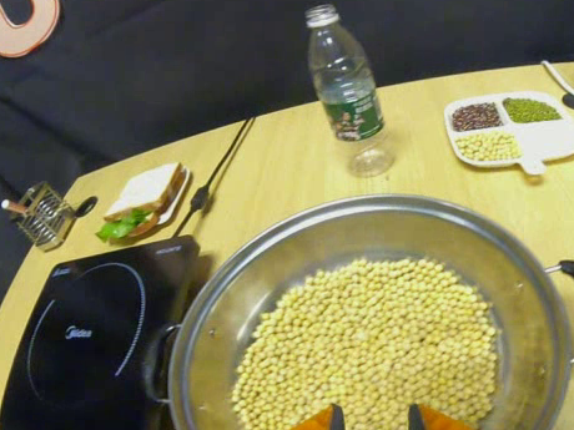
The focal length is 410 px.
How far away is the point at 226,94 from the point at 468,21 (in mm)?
454

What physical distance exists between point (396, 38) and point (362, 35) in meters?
0.057

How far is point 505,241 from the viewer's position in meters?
0.236

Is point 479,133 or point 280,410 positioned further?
point 479,133

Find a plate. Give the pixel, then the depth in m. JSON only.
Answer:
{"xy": [174, 205], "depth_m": 0.551}

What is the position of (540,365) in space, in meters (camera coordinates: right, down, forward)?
(0.147, 0.102, 0.186)

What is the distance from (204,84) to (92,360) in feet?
1.864

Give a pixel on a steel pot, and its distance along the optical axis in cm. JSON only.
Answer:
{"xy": [527, 305], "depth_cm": 21.6}

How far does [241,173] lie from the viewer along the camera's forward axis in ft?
1.888

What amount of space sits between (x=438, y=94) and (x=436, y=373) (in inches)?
18.76

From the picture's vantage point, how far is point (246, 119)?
0.756 meters

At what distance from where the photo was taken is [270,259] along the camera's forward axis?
33.3cm

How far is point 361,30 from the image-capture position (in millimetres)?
603

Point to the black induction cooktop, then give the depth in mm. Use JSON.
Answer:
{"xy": [90, 355], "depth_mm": 333}

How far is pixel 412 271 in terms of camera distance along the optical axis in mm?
318

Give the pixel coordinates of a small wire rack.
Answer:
(43, 213)

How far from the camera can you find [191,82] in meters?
0.704

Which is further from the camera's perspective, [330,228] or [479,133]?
[479,133]

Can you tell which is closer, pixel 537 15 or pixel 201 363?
pixel 201 363

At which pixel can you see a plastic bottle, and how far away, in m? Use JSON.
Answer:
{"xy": [345, 87], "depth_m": 0.378}

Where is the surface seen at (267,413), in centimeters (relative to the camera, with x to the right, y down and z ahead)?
(-2.1, 16.7, 26.7)

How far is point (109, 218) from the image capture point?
1.746ft
